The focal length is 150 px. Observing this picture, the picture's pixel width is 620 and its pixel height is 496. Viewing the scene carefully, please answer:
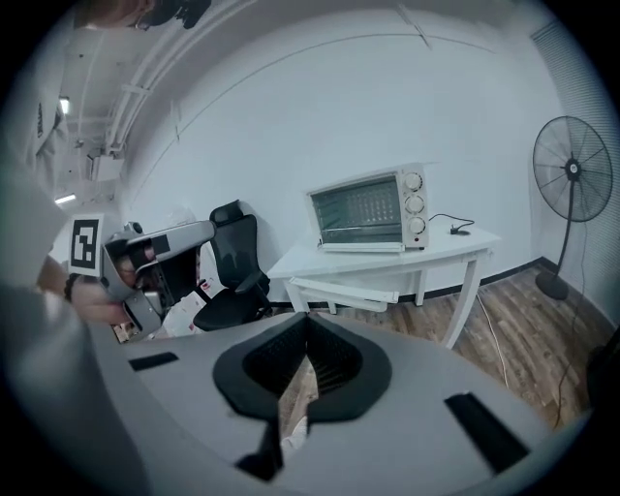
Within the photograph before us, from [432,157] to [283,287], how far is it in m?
1.585

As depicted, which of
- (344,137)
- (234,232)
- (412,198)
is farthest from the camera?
(234,232)

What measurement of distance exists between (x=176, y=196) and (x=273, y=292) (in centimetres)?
165.3

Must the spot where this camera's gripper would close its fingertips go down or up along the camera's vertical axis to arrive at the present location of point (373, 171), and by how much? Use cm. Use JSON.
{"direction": "up", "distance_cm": 26.5}

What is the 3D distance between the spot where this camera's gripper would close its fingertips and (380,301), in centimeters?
29.1

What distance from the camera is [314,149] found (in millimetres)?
887

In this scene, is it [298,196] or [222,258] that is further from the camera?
[222,258]

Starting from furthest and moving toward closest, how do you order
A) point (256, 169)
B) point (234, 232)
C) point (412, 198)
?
1. point (234, 232)
2. point (256, 169)
3. point (412, 198)

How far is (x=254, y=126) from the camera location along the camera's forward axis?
919 millimetres

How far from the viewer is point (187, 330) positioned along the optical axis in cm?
105.2

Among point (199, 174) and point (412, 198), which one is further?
point (199, 174)

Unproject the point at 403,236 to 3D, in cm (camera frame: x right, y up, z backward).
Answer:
(30.3, 1.8, -41.4)

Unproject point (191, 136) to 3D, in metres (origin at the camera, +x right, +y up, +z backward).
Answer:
(-1.217, 1.116, -1.076)

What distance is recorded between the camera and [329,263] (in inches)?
20.31

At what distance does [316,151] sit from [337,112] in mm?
305

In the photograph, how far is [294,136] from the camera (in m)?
0.884

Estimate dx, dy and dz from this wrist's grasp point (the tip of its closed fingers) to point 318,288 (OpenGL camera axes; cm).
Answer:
(3.8, -7.9, -30.3)

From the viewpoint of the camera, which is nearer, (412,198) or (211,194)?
(412,198)

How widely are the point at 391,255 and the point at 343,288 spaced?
211 mm

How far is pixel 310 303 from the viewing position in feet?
4.382

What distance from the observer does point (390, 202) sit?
23.75 inches

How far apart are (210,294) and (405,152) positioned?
208.5cm

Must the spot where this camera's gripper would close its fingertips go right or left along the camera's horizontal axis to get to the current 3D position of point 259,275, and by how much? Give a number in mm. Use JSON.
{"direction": "left", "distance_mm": 310}

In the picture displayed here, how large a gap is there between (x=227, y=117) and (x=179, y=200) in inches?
44.11

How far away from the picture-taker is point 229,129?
969 mm

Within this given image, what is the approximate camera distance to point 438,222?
0.581 meters

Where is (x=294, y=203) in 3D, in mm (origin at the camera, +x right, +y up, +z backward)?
(-100, 286, -1055)
